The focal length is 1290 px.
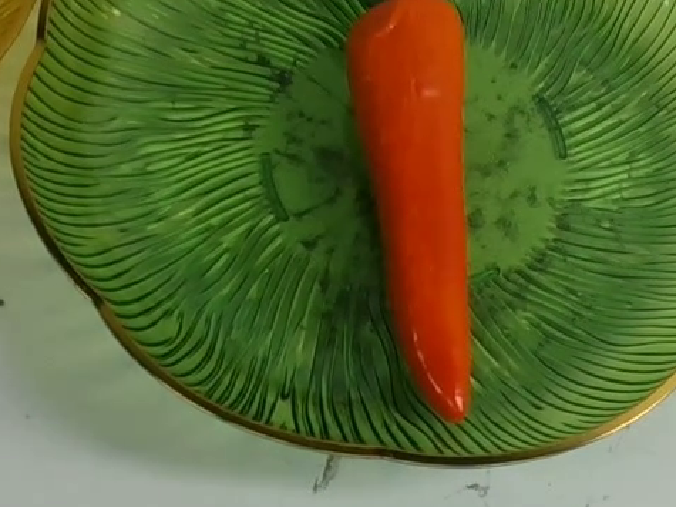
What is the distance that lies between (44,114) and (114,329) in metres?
0.08

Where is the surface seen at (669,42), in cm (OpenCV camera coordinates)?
(11.8, -7.5, 45.4)

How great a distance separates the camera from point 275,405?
0.39 metres

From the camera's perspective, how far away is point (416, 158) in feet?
1.32

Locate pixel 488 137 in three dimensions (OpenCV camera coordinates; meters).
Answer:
(0.053, -0.041, 0.453)

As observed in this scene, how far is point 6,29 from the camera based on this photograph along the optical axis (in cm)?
41.9

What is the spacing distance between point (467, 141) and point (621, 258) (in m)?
0.07

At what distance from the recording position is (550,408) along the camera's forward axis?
1.277 ft

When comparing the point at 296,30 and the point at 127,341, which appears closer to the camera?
the point at 127,341

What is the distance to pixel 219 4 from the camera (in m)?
0.46

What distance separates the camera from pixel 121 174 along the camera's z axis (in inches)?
16.78

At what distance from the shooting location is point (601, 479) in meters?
0.40

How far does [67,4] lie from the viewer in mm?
431

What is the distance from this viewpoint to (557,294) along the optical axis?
42.3cm

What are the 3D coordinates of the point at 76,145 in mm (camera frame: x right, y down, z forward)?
(-82, -34, 420)

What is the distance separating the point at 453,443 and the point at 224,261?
99mm

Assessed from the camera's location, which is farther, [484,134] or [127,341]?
[484,134]

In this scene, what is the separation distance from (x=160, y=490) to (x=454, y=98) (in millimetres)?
153

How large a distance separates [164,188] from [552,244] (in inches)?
5.12
